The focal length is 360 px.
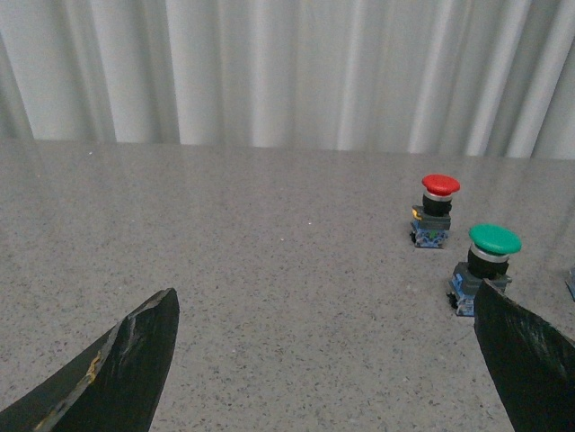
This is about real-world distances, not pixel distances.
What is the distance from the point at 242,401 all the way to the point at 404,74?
60.4 cm

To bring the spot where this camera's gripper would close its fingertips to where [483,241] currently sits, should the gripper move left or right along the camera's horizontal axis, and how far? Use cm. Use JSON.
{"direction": "right", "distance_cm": 14.4}

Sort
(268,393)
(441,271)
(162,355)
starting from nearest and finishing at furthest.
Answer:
(162,355)
(268,393)
(441,271)

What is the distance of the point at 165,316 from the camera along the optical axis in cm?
8.8

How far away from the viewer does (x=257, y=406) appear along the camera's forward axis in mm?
229

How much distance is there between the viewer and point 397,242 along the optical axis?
407mm

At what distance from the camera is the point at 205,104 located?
667mm

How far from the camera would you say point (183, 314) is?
30.0 centimetres

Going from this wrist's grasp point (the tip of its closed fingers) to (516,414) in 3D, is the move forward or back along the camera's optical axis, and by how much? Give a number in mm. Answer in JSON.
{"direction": "back", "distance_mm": 18}

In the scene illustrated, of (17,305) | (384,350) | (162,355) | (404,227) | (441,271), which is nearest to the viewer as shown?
(162,355)

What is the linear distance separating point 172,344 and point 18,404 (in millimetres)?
38

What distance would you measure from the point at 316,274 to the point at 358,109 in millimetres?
408

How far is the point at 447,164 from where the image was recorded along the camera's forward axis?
0.651 meters

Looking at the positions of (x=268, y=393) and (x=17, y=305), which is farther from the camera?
(x=17, y=305)

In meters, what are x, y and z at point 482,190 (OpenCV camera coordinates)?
(0.299, -0.048, 0.547)

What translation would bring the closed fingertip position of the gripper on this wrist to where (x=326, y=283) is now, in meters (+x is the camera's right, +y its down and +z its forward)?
(0.028, 0.038, 0.238)

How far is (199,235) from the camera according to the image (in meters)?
0.411

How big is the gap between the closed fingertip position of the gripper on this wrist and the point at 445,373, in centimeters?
20.4

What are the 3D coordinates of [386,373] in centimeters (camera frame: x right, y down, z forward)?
(7.1, 10.8, 25.5)

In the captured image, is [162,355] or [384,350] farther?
[384,350]

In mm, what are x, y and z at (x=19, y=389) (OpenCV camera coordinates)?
(-178, 111, 237)

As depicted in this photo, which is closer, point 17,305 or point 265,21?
point 17,305

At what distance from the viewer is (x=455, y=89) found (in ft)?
2.125

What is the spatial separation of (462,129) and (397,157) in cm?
13.8

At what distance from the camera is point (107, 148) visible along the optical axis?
68.1 centimetres

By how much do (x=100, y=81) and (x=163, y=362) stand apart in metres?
0.715
